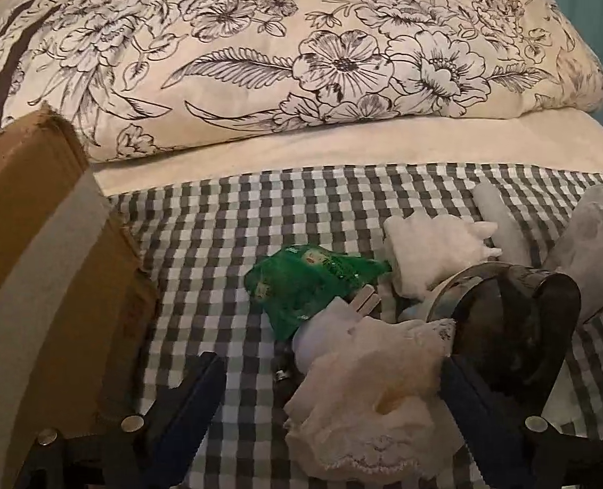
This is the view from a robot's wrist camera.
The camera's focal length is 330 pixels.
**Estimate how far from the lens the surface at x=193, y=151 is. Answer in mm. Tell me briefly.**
The distance between the lens and the surface at x=193, y=151 is 356 mm.

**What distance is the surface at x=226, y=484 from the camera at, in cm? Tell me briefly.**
From the viewpoint of this photo, the surface at x=226, y=484 is 13.5 cm away.

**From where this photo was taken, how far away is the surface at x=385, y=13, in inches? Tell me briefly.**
In camera coordinates, the surface at x=385, y=13 has a depth of 12.3 in.

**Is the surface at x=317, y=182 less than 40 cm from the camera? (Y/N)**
Y

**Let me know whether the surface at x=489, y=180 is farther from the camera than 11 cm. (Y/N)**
Y

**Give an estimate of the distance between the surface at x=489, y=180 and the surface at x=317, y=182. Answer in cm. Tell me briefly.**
Taking depth into account, the surface at x=489, y=180 and the surface at x=317, y=182 are 15.7 cm apart.

